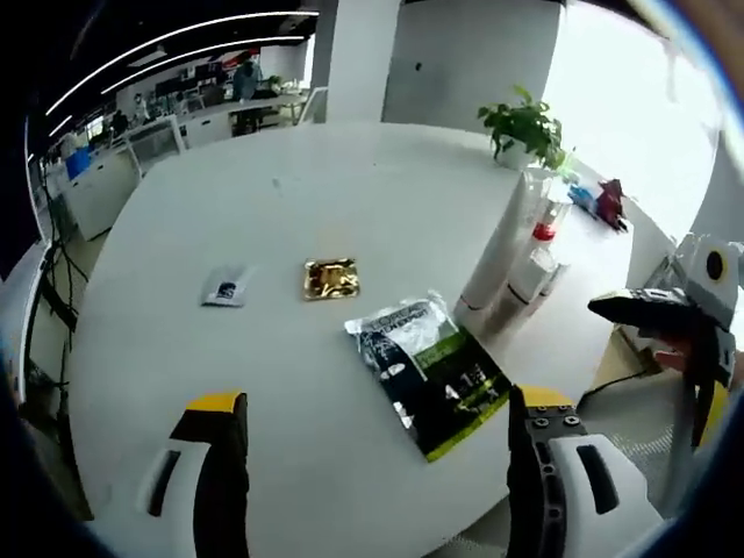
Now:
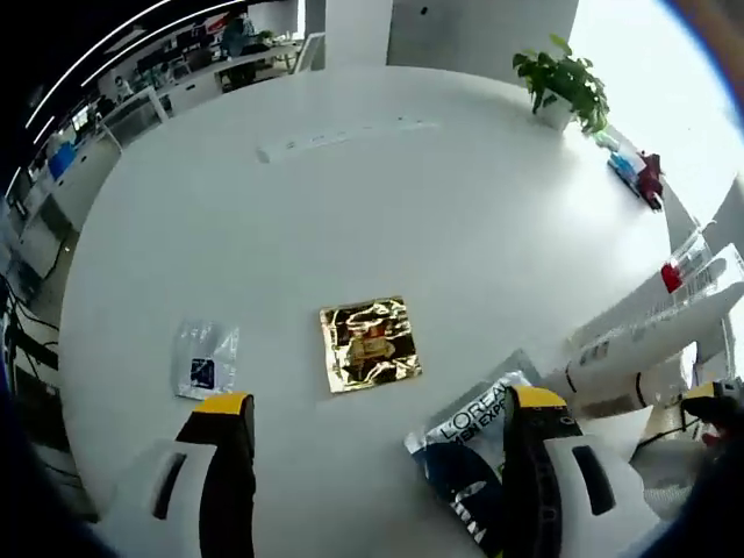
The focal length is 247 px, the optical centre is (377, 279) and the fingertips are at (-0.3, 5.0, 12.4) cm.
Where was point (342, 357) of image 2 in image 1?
[313, 282]
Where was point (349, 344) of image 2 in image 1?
[318, 276]
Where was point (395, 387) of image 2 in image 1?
[344, 299]
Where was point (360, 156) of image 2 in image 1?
[343, 187]
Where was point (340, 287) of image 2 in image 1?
[318, 252]
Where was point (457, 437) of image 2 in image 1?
[381, 330]
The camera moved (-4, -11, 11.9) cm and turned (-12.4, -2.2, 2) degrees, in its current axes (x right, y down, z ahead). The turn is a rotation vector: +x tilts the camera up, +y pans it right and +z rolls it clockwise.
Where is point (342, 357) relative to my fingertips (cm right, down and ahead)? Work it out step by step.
Match in image 1: (313, 282)
Lens distortion: small
With the camera's turn undone = (313, 282) rotated by (12.4, 2.2, -2) degrees = (321, 230)
Shift in y = 230 - 357 = -127 px
Pixels from centre = 230 - 279 = -49 px
Depth = (focal length * move down - pixels from centre * move ahead) / shift = (247 * (-11) - (-49) * 11.9) / (-127) = (-2717 - (-583.1)) / (-127) = -2133.9 / (-127) = 16.8 cm
Right of the camera ~ -2.5 cm
Down from the camera ~ 5.6 cm
Offset = (right, down, depth) - fingertips = (-2.5, 5.6, 16.8) - (-0.3, 5.0, 12.4) = (-2.2, 0.6, 4.4) cm
Would closing now pinch that exact spot? no
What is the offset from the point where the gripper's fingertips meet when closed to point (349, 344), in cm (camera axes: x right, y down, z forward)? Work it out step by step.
Match in image 1: (318, 276)
Lens distortion: small
With the camera's turn undone = (318, 276) rotated by (12.4, 2.2, -2) degrees = (326, 224)
Shift in y = 224 - 344 = -120 px
Pixels from centre = 224 - 279 = -55 px
Depth = (focal length * move down - pixels from centre * move ahead) / shift = (247 * (-11) - (-55) * 11.9) / (-120) = (-2717 - (-654.5)) / (-120) = -2062.5 / (-120) = 17.2 cm
Right of the camera ~ -2.0 cm
Down from the camera ~ 4.7 cm
Offset = (right, down, depth) - fingertips = (-2.0, 4.7, 17.2) - (-0.3, 5.0, 12.4) = (-1.7, -0.3, 4.8) cm
Would closing now pinch that exact spot? no
